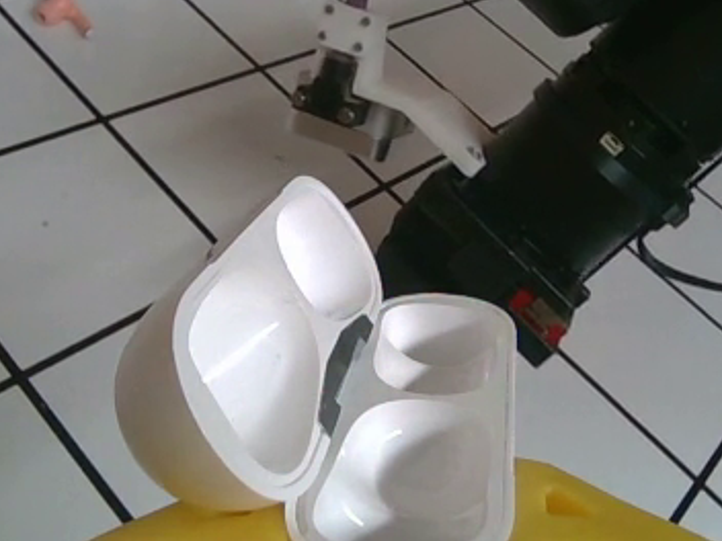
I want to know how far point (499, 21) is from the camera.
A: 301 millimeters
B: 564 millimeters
B
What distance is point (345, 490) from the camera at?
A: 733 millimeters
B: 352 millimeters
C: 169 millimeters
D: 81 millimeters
D
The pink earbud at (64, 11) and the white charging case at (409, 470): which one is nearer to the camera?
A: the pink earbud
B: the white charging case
B
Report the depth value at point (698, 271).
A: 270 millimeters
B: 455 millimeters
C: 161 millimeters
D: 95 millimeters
B
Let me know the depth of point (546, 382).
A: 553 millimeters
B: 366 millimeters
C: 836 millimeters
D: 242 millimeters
B
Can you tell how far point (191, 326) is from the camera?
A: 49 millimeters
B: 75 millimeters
B
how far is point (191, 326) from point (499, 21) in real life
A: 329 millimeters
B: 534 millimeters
B
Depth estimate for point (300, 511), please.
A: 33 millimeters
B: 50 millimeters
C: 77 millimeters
C
